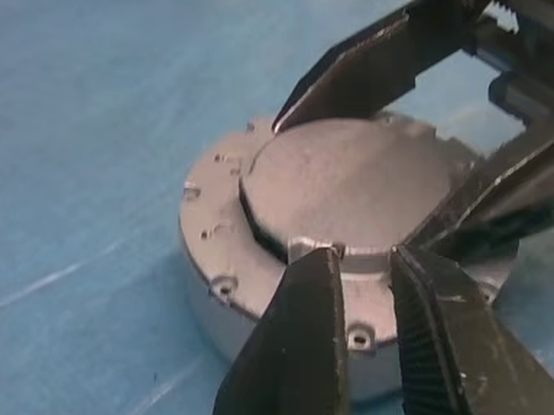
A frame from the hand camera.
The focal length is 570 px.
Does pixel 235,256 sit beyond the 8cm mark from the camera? yes
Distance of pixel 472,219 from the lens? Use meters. 0.13m
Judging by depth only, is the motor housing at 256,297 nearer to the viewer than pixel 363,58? yes
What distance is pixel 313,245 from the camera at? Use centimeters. 14cm
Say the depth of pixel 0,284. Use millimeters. 186mm
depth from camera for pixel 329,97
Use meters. 0.18m
